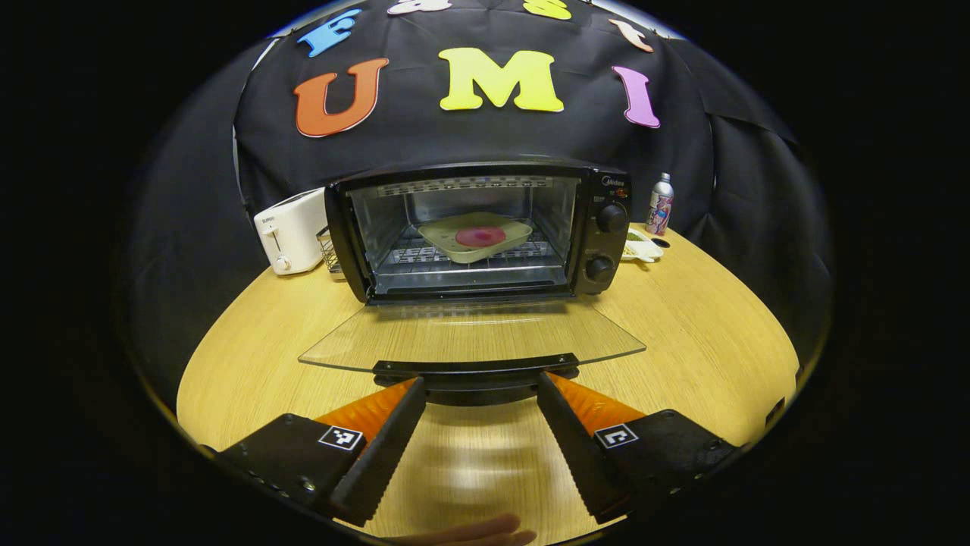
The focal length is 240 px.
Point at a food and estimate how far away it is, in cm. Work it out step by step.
Position in the image: (480, 236)
Endpoints: (454, 238), (505, 235)
Span in pixels = √((505 − 454)² + (238 − 235)²) = 51 px
True span ≈ 7.3 cm
Depth = focal length × true span / span in pixels = 240 × 7.3 / 51 = 34.4 cm
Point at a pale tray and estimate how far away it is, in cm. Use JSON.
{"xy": [516, 230], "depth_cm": 35.3}
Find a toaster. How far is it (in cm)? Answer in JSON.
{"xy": [292, 232], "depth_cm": 33.7}
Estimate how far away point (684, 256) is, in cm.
42.3
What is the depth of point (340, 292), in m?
0.342
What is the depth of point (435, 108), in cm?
48.9
